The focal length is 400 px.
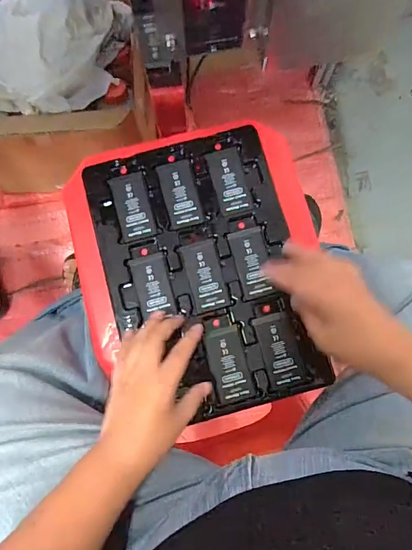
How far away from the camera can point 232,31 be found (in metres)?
0.38

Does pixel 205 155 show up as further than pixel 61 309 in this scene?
No

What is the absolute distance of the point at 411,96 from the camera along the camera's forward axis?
105.8 centimetres

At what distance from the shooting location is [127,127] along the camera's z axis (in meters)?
0.73

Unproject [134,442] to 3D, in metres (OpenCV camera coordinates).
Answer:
(-0.061, 0.144, 0.341)

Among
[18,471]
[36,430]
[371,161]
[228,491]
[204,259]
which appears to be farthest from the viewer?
[371,161]

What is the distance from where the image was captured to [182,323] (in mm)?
432

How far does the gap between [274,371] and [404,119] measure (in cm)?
90.0

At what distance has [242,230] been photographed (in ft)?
1.60

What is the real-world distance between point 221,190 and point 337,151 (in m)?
0.66

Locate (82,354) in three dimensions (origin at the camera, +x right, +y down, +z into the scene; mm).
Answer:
(-164, 106, 530)

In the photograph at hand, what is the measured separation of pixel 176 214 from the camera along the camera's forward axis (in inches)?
19.35

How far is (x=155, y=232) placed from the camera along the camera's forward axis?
48.8 centimetres

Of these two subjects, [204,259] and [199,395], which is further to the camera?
[204,259]

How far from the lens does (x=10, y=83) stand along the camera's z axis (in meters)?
0.69

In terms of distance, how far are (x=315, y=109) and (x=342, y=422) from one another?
0.84 metres

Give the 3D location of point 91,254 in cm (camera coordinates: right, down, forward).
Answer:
(-14.0, -2.4, 48.6)

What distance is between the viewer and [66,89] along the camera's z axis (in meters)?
0.70

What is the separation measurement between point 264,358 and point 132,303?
16.9 centimetres

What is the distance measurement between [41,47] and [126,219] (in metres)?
0.40

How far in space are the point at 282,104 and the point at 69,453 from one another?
3.050 ft

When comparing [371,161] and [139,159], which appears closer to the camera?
[139,159]

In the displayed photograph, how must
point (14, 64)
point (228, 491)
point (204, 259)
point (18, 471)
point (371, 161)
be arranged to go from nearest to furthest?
point (228, 491)
point (18, 471)
point (204, 259)
point (14, 64)
point (371, 161)
